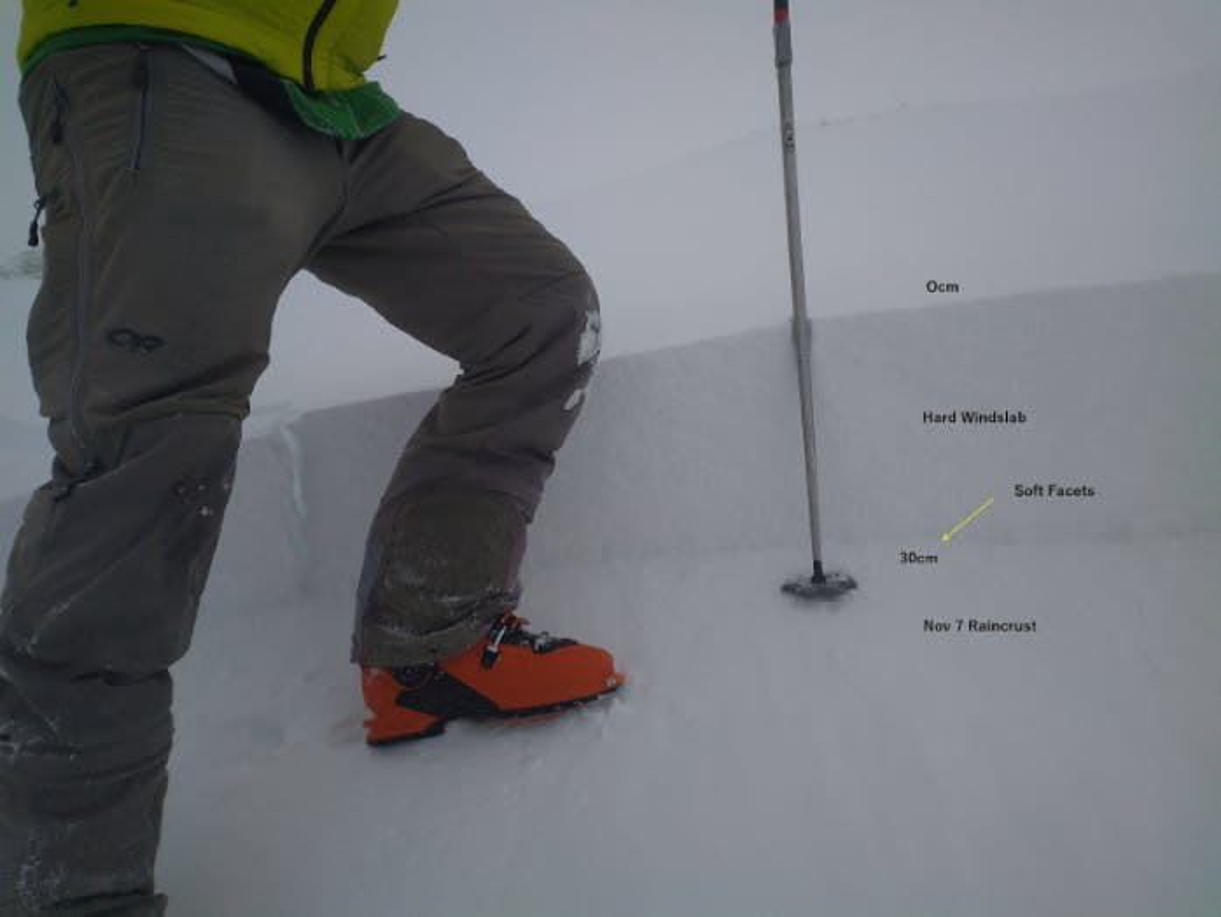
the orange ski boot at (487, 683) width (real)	4 in
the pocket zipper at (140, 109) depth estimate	30 in
